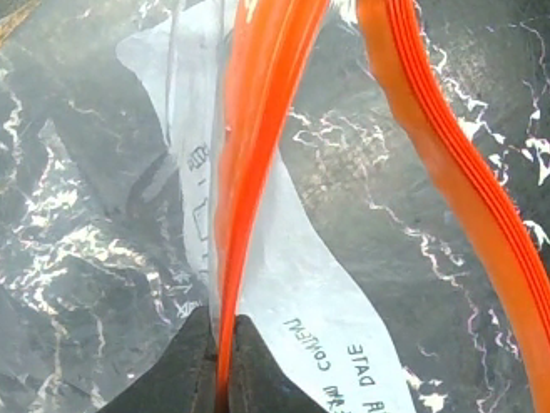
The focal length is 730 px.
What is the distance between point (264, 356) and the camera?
0.374 ft

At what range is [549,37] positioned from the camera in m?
0.297

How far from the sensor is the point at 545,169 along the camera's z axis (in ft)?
0.999

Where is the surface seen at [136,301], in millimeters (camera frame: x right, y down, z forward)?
(-52, 36, 269)

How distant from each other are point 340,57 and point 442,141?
149 millimetres

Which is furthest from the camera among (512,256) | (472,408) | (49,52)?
(472,408)

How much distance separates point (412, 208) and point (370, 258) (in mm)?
26

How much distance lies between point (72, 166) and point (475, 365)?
0.185 metres

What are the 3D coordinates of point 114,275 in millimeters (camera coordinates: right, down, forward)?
(-60, 26, 267)

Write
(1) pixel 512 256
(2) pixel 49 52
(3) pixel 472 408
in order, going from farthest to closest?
(3) pixel 472 408 → (2) pixel 49 52 → (1) pixel 512 256

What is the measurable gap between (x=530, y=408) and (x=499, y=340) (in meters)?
0.037

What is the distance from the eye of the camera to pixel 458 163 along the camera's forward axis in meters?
0.140

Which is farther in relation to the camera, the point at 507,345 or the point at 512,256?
the point at 507,345

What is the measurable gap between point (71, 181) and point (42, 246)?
0.027 meters

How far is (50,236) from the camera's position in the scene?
263mm

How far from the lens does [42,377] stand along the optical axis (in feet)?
0.875

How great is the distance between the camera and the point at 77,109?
0.850ft

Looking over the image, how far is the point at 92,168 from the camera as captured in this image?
0.858 feet

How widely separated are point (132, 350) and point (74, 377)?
25 millimetres

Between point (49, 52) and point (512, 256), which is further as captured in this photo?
point (49, 52)

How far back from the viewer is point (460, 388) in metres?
0.308

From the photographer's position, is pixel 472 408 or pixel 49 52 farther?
pixel 472 408

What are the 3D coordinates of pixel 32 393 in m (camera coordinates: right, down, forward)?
(-0.092, 0.071, 0.266)
